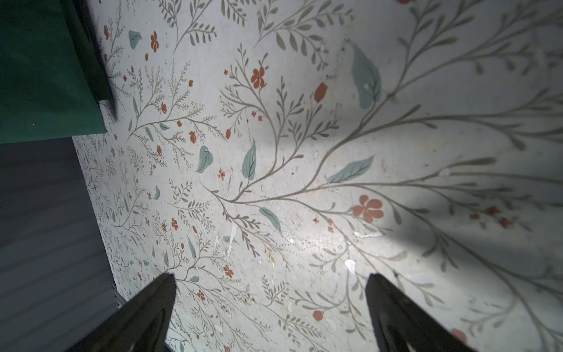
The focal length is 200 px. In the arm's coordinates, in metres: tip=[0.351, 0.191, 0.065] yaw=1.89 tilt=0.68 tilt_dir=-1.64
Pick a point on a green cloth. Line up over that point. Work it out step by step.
Green cloth: at (53, 81)
Where the gripper would land: (316, 234)
Error right in the image ~ -0.339 m
Error up in the image ~ 0.121 m
Image right, in the arm's axes = (cos(yaw), sin(yaw)) = (cos(1.89), sin(1.89)) = (-0.314, 0.949)
Image up, in the arm's axes = (-sin(yaw), cos(yaw)) = (-0.949, -0.314)
Move = error right * image right + error up * image up = -0.339 * (-0.314, 0.949) + 0.121 * (-0.949, -0.314) = (-0.008, -0.360) m
Goal = tip + move = (0.351, 0.191) + (-0.008, -0.360) = (0.343, -0.169) m
Length of the move = sqrt((-0.008)**2 + (-0.360)**2) = 0.360 m
Lined up before the move (within 0.02 m)? 0.360 >= 0.02, so no
